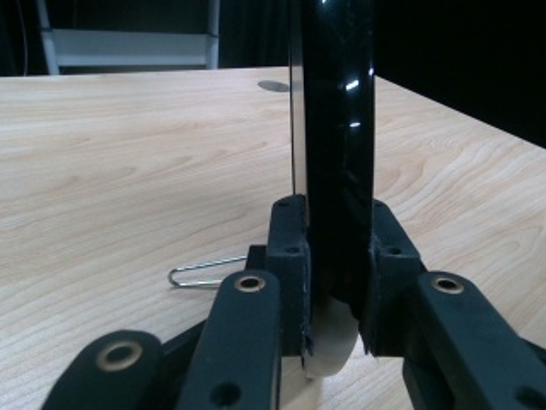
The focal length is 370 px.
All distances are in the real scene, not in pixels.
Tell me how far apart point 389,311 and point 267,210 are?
0.21 m

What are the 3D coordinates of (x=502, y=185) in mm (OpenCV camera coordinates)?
(246, -21, 383)

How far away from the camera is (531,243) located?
0.991 feet

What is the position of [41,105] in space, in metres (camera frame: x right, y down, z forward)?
(-0.231, -0.100, 0.378)

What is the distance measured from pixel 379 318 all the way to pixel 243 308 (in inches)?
1.30

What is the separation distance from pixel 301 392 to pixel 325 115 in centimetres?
14.2

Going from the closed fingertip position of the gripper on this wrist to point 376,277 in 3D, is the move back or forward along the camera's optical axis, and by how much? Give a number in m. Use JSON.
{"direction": "back", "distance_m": 0.031}

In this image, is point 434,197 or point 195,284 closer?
point 195,284

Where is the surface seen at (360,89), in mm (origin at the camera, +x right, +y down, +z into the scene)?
(18, -24, 75)

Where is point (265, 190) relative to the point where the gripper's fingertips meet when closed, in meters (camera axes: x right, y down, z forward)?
(-0.022, -0.019, 0.196)

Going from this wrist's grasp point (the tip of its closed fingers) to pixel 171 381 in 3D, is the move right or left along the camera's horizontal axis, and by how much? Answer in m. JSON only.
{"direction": "left", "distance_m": 0.033}

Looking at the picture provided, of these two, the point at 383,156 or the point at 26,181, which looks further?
the point at 383,156

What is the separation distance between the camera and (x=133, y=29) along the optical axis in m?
1.64

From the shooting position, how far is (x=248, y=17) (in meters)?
1.78

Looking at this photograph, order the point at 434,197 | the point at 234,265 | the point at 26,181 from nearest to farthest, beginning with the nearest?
1. the point at 234,265
2. the point at 26,181
3. the point at 434,197

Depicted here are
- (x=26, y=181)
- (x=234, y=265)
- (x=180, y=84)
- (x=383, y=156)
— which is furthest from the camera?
(x=180, y=84)

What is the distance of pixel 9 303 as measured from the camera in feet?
0.62

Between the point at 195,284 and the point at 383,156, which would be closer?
the point at 195,284

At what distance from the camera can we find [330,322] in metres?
0.09

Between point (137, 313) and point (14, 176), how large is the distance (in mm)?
161

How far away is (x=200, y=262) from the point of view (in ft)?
0.76

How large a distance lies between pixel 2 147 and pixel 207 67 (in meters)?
1.68

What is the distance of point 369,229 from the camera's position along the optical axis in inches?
3.28

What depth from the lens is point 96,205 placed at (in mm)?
261

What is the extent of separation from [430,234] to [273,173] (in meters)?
0.14

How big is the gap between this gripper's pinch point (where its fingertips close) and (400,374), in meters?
0.12

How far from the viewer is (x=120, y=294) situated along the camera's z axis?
20.3 cm
